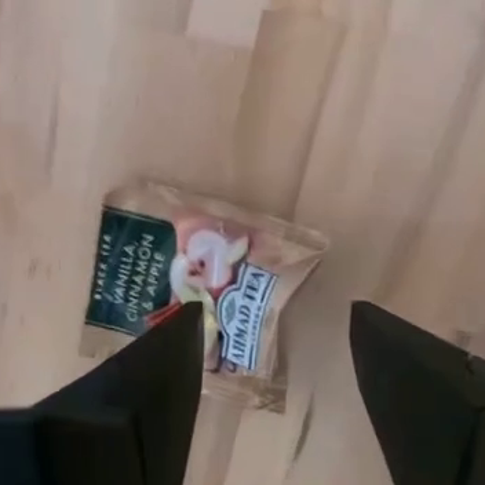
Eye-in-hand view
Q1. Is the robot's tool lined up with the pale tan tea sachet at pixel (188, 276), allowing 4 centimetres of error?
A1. yes

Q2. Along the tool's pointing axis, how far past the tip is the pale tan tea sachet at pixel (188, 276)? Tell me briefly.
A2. The pale tan tea sachet at pixel (188, 276) is 3.6 centimetres ahead.

